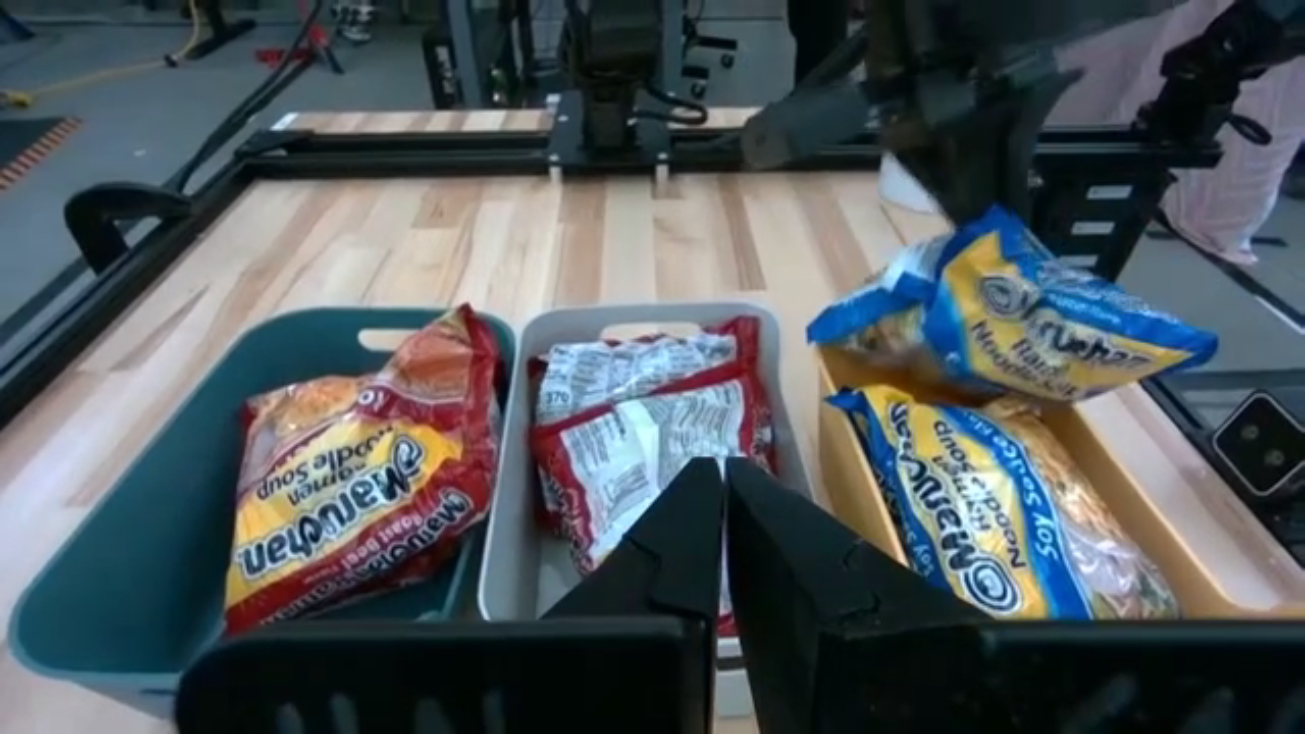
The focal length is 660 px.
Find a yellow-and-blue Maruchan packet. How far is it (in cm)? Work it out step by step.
Location: (1016, 325)
Edges: (995, 393), (1041, 245)
Span in the image = √((1041 - 995)² + (393 - 245)²) = 155 px
True span ≈ 6.7 cm
Distance from the camera = focal length × true span / span in the image = 660 × 6.7 / 155 = 28.5 cm
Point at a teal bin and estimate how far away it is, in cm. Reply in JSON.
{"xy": [115, 620], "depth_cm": 26.6}
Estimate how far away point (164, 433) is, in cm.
29.4
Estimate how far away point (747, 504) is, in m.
0.09
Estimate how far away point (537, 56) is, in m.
2.77
